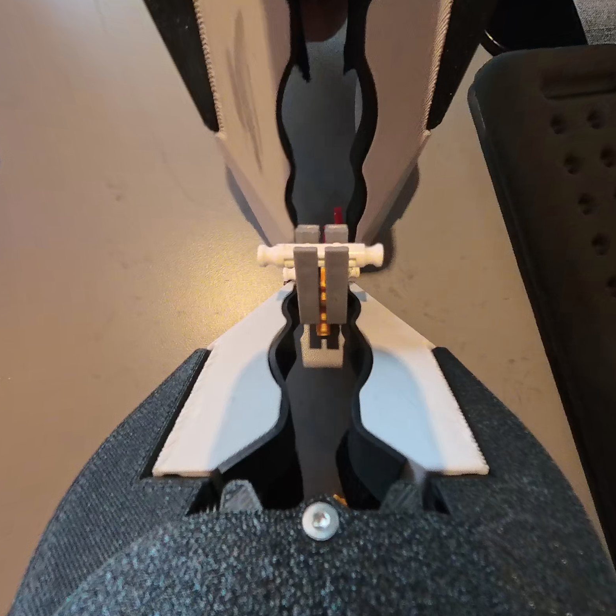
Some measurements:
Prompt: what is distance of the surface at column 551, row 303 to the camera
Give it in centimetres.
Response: Maybe 15.3 centimetres.

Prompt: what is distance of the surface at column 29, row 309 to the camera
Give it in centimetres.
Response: Maybe 14.7 centimetres.

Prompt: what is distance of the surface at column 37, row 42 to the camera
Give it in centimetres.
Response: Maybe 16.4 centimetres.

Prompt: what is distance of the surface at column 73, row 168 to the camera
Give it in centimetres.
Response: Maybe 15.7 centimetres.

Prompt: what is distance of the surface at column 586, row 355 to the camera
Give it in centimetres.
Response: Maybe 14.4 centimetres.

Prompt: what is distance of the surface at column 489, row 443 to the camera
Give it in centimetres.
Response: Maybe 6.4 centimetres.

